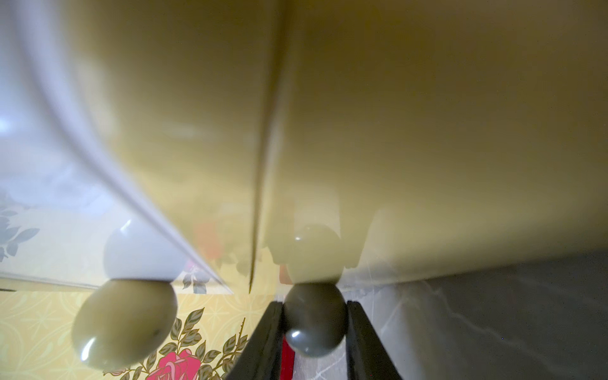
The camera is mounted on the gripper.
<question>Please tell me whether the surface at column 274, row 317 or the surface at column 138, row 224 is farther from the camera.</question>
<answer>surface at column 274, row 317</answer>
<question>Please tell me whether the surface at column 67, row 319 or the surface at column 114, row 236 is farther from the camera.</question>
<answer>surface at column 67, row 319</answer>
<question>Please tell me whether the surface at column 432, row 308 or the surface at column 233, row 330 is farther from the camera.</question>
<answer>surface at column 233, row 330</answer>
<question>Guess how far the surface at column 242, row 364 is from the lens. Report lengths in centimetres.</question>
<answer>6.3</answer>
